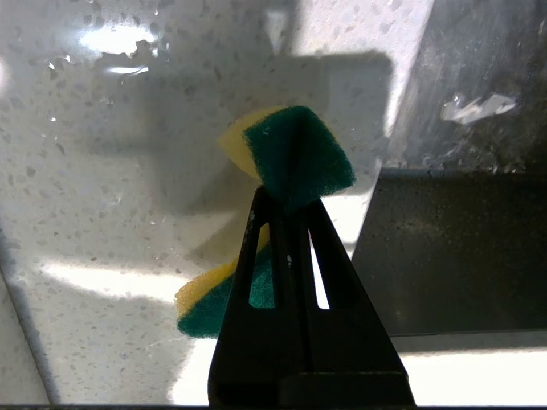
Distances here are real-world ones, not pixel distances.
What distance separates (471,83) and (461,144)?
6.4 cm

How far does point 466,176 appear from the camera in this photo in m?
0.430

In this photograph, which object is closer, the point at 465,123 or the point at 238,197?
the point at 238,197

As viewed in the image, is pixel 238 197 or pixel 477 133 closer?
pixel 238 197

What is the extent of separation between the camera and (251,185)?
152mm

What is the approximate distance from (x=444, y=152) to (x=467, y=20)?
128 mm

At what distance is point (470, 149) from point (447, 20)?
14.1cm

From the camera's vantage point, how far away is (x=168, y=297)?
0.174 metres

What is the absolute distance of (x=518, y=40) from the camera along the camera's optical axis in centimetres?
36.3

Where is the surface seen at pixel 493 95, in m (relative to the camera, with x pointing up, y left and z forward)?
(0.110, -0.220, 0.386)

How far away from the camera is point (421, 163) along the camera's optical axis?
0.410 m

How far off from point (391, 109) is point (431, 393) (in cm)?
22.0

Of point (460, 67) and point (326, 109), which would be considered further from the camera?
point (460, 67)

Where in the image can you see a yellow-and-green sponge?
(296, 154)

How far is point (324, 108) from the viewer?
0.455 feet

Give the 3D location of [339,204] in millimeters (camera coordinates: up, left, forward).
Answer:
(0, -28, 161)

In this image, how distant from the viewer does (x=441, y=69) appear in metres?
0.361

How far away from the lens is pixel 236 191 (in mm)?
151
